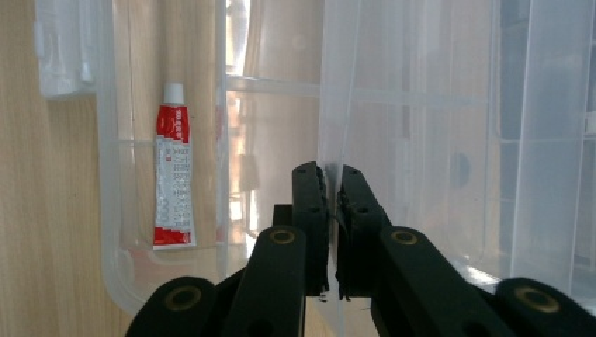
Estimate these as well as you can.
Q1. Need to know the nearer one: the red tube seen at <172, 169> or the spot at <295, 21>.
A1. The red tube seen at <172, 169>.

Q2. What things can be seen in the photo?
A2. A red and white tube, a clear plastic container with dividers, a black gripper and a light wood-look surface.

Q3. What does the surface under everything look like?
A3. Light brown wood grain

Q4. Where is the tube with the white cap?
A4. In the clear plastic container

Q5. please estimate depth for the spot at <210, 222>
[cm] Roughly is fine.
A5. I'd say 27 centimeters.

